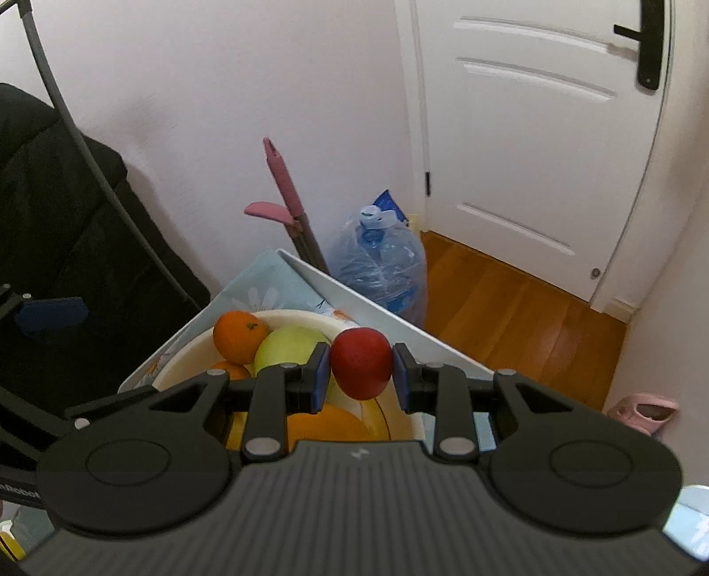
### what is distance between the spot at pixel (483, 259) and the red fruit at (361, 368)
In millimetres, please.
They're about 1283 mm apart.

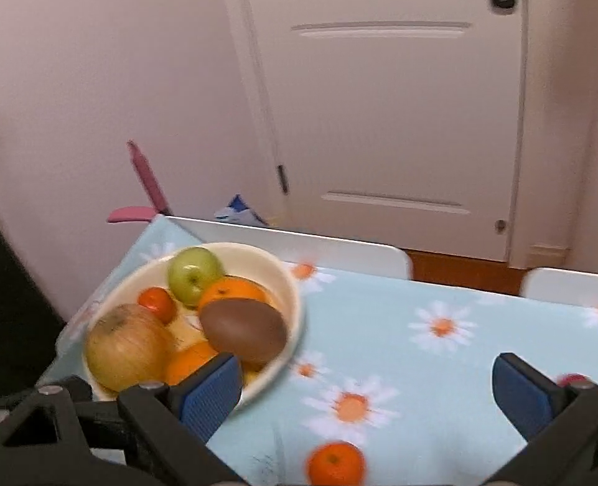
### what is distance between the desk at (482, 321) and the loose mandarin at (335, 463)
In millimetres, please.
They're about 175 mm apart.

